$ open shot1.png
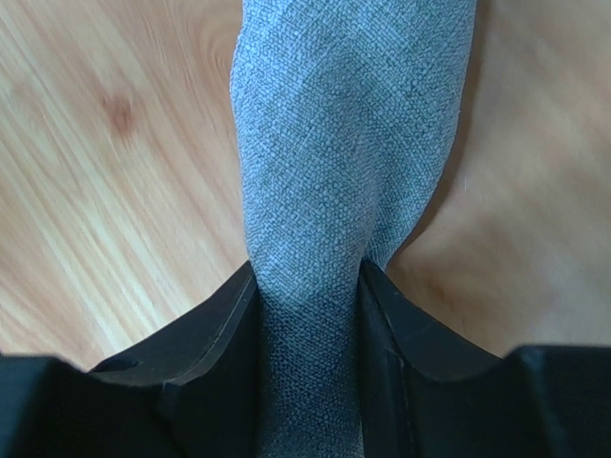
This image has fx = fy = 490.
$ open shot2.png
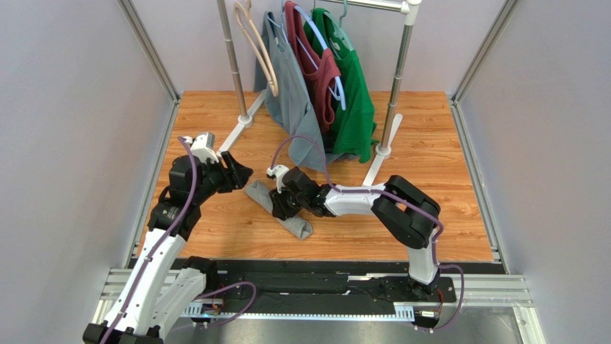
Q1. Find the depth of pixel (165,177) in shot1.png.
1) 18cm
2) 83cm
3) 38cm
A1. 1

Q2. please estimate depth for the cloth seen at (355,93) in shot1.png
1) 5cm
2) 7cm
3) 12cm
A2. 3

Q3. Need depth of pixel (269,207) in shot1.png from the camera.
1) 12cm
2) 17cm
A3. 1

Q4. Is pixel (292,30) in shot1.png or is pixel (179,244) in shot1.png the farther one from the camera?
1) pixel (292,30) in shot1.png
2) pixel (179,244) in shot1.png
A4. 2

